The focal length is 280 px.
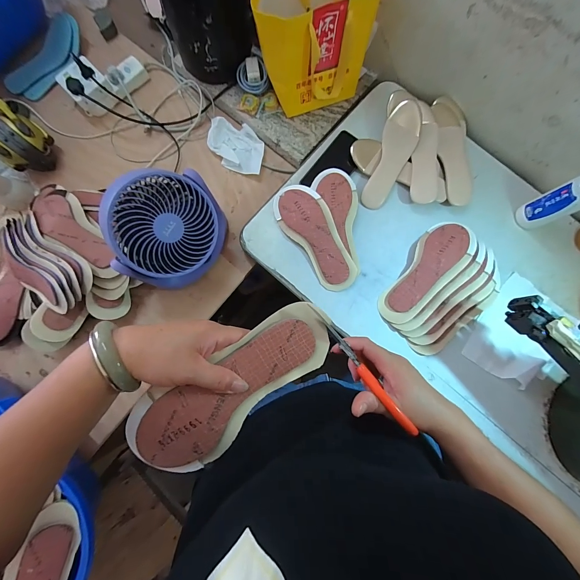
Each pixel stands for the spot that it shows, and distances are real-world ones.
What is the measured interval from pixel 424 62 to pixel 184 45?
1.626 ft

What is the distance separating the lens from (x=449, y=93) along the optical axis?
0.59 m

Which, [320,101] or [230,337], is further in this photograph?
[320,101]

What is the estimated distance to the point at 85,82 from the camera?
0.62 metres

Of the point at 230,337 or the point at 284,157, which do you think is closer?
the point at 230,337

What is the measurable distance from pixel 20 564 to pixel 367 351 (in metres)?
0.54

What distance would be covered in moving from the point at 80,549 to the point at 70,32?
1.06m

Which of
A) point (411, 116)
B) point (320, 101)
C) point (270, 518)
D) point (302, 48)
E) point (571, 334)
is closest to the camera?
point (270, 518)

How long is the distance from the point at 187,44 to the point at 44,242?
0.48m

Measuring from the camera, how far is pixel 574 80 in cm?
44.3

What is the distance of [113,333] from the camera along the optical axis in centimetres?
24.5

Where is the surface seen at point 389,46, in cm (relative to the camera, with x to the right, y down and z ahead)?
(21.4, -52.4, 60.4)

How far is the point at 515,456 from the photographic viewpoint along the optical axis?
21.35 inches

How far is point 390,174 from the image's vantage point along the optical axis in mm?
596

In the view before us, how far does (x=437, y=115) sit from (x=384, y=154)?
0.431 feet

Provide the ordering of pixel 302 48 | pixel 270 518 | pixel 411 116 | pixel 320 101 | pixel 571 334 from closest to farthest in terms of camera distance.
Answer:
pixel 270 518
pixel 571 334
pixel 302 48
pixel 411 116
pixel 320 101

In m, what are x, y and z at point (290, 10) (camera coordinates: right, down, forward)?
(0.000, -0.543, 0.544)

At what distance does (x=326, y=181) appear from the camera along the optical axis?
58.7 cm

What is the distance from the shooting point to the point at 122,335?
0.792ft

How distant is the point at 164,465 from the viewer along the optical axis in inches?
11.71

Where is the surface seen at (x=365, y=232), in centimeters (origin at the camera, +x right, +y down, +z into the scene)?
(16.3, -12.5, 60.7)

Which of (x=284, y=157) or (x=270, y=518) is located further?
(x=284, y=157)

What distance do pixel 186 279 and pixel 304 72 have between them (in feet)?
1.58
